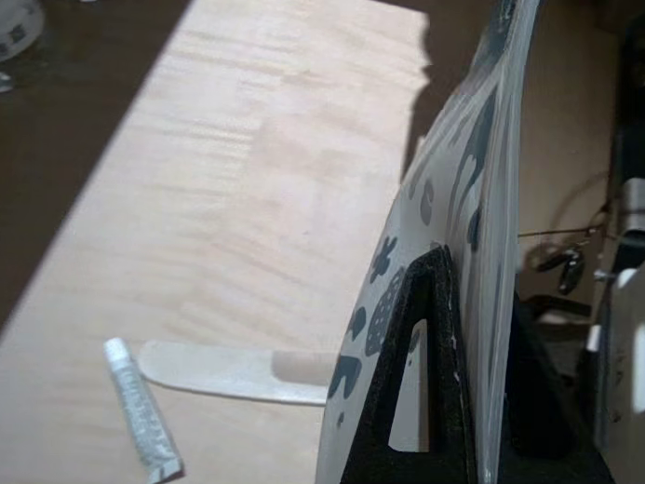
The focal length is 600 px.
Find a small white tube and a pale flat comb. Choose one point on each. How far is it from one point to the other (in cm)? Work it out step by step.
Small white tube: pixel (141, 413), depth ≈ 27.1 cm
Pale flat comb: pixel (222, 371), depth ≈ 29.2 cm
Offset in the image plane ≈ 3.5 cm
Depth offset = 29.2 − 27.1 = 2.1 cm
Distance = √(offset in the image plane² + depth offset²) = √(3.5² + 2.1²) = 4.1 cm
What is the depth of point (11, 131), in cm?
34.0
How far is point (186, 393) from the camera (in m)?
0.287
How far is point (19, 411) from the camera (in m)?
0.275
